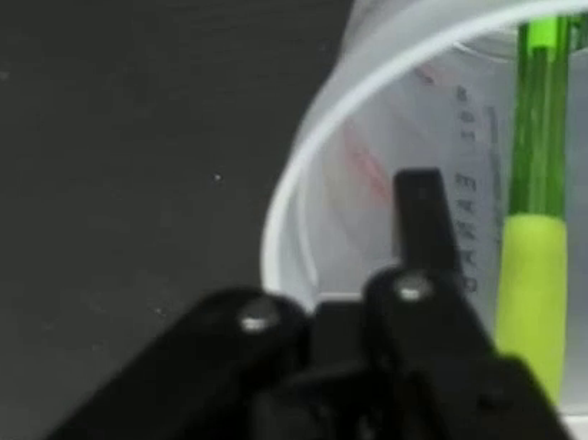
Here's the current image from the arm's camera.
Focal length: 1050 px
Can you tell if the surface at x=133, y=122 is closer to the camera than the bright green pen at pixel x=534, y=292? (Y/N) N.
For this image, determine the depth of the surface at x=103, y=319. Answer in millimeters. Around 314 millimetres.
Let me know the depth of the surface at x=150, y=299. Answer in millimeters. Around 307 millimetres.
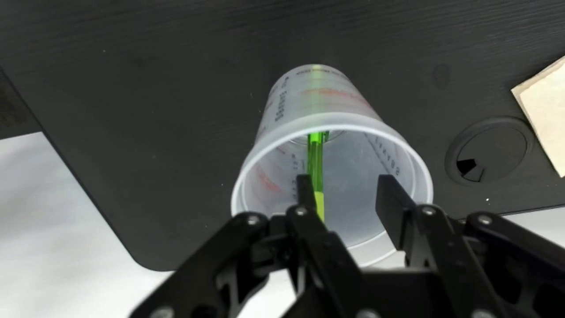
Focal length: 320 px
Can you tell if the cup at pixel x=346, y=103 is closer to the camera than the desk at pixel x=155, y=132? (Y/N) Y.
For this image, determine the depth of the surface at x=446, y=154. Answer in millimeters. Around 267 millimetres.
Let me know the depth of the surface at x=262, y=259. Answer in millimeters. Around 117 millimetres.
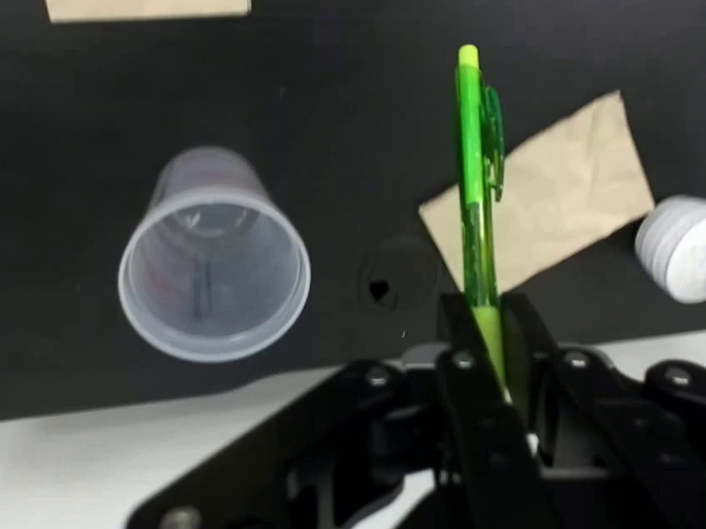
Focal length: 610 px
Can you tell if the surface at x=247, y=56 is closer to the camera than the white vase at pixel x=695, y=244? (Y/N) Y.
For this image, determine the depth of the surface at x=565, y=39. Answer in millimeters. Around 410 millimetres.
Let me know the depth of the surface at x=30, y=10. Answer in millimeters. Around 326 millimetres.
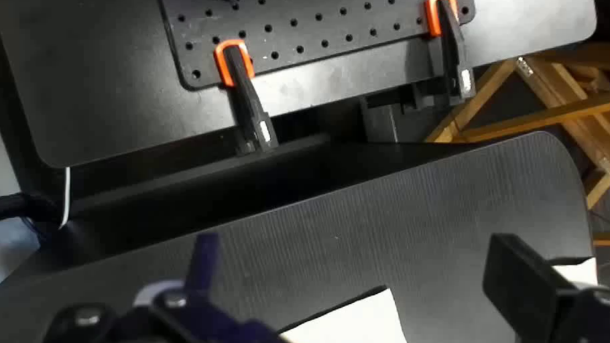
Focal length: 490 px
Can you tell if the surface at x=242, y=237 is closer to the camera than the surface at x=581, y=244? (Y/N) Y.
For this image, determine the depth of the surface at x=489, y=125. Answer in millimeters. Around 1567 millimetres.
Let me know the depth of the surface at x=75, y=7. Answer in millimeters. Around 424 millimetres.
